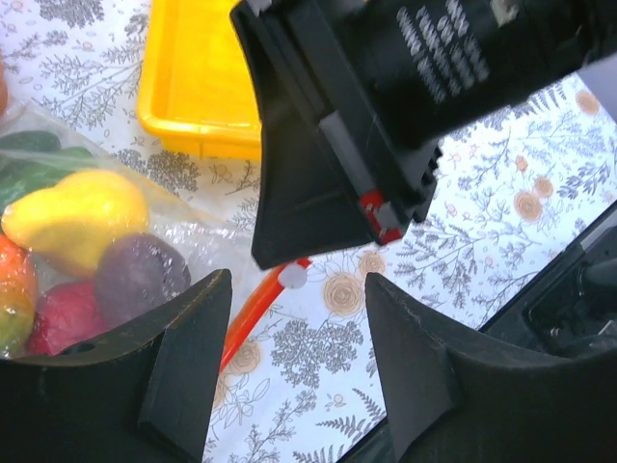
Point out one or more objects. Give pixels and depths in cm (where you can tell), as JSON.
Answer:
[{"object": "zip strip", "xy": [254, 316]}, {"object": "bag", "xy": [199, 236], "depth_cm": 32.7}, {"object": "fake food", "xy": [79, 217]}]

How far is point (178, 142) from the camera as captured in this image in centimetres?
32.4

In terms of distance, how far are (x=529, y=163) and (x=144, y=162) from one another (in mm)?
443

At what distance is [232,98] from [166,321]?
0.332 meters

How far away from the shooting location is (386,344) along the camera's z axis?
0.371 feet

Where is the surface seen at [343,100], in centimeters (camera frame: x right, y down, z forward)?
(1.3, -4.1, 11.5)

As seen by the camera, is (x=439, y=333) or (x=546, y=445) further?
(x=439, y=333)

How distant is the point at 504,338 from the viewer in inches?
15.24

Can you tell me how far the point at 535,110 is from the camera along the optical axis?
0.492m

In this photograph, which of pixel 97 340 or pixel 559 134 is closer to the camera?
pixel 97 340

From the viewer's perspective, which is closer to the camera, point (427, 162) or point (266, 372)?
point (427, 162)

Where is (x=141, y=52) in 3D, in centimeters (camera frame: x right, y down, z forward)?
(-15.8, -18.1, 37.1)

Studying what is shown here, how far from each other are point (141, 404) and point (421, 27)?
11.7 centimetres

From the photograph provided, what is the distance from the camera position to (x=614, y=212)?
0.477 m

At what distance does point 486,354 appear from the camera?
0.069 m

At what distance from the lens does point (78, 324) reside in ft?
0.693

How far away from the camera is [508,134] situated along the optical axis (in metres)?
0.467

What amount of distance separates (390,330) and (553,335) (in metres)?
0.386
